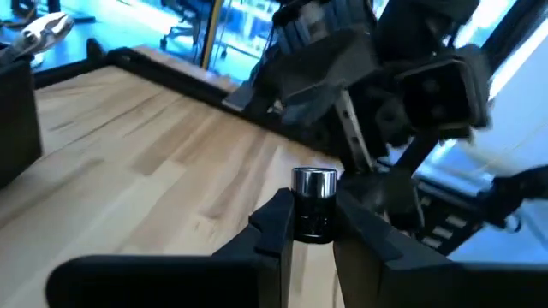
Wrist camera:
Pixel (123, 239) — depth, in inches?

13.0

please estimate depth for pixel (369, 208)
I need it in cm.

15.8

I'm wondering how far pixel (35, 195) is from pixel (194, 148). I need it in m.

0.236

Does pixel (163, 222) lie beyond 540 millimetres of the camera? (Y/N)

N.

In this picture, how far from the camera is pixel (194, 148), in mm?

513

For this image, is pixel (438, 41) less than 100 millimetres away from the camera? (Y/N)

N.

